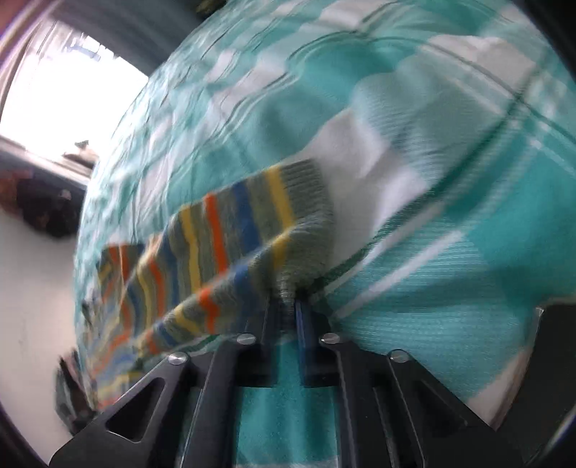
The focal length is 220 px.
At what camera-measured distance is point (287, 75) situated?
0.520 ft

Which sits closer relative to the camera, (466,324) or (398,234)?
(466,324)

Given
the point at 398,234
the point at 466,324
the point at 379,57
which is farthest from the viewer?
the point at 379,57

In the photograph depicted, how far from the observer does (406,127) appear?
3.69 inches

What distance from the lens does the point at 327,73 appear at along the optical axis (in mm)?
133

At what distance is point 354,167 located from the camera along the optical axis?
10.7 cm

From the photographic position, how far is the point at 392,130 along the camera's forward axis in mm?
98

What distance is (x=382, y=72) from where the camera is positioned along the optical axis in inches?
4.23

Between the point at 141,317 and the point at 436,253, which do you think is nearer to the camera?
the point at 436,253

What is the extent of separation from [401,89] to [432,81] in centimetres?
2.3

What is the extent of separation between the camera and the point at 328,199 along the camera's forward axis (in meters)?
0.113

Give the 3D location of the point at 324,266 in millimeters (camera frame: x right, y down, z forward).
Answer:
(19, 14, 108)

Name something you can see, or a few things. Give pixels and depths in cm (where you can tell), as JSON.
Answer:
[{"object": "bright window", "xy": [68, 83]}, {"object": "bedspread", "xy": [449, 270], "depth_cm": 7.1}]

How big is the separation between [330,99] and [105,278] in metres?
0.366

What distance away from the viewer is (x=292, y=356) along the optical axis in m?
0.100

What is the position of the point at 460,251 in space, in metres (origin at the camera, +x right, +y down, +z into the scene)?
(0.072, 0.006, 0.070)

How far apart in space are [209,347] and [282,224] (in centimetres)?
9.7

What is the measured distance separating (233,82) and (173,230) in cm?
18.8
